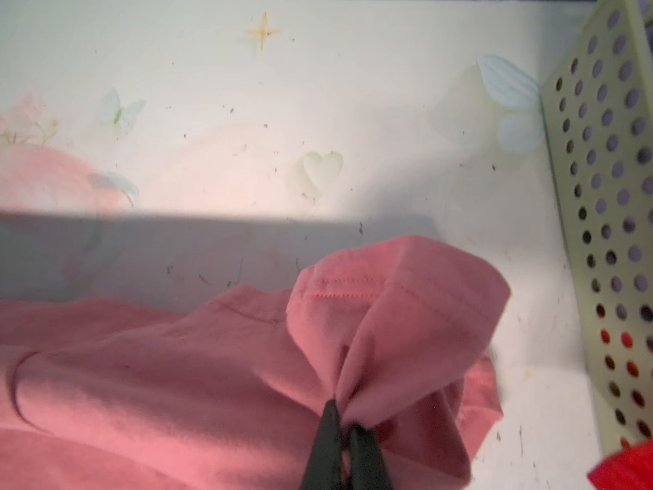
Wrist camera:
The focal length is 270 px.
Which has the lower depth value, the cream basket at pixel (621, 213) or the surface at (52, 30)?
The cream basket at pixel (621, 213)
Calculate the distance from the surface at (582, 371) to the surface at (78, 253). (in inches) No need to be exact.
16 inches
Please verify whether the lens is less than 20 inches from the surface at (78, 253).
Yes
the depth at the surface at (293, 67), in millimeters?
254 millimeters
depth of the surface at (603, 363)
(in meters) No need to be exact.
0.17 meters
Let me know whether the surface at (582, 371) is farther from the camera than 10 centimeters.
Yes
